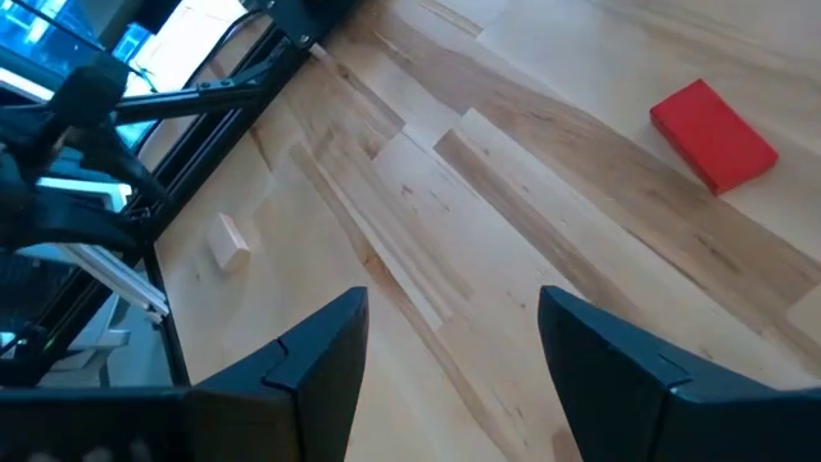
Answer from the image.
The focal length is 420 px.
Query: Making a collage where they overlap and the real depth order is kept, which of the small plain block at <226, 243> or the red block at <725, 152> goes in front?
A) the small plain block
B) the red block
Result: B) the red block
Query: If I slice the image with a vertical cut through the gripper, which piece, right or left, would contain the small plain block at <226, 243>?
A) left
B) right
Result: A) left
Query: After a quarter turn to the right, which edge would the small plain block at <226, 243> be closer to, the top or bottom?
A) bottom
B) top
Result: B) top
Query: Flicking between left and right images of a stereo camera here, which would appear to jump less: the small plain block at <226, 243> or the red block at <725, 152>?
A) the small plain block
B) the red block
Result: A) the small plain block
